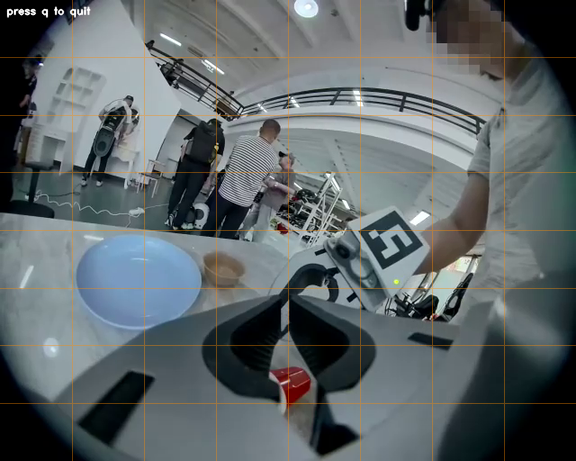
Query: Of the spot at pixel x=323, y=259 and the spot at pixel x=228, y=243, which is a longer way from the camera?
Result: the spot at pixel x=228, y=243
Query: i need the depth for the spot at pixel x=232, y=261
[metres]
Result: about 0.377 m
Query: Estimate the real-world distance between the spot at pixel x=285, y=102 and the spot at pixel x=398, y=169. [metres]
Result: about 3.263 m
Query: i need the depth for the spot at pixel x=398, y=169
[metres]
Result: about 2.024 m
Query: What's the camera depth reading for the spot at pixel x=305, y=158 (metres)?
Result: about 3.999 m
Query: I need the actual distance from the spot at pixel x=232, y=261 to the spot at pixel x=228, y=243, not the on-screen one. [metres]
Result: about 0.187 m
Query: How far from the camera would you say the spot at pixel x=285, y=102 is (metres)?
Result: about 2.895 m
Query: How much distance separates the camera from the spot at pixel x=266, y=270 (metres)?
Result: about 0.499 m
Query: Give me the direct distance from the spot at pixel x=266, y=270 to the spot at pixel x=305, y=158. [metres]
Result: about 4.289 m
